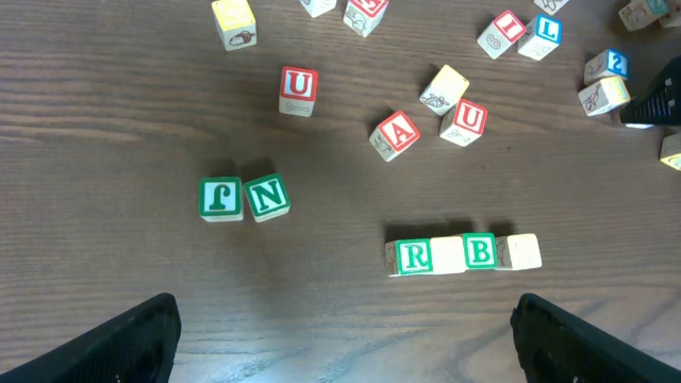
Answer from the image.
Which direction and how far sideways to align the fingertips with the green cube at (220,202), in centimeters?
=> left by 9.2
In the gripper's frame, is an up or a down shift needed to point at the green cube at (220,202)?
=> down
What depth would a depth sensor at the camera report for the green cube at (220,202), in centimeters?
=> 26.0
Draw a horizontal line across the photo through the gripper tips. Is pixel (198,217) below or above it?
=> above
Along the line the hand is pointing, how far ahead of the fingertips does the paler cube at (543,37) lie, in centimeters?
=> 32.7
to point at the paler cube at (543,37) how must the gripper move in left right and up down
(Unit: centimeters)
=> right by 21.2; up by 5.9
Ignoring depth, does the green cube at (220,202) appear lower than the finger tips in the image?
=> no
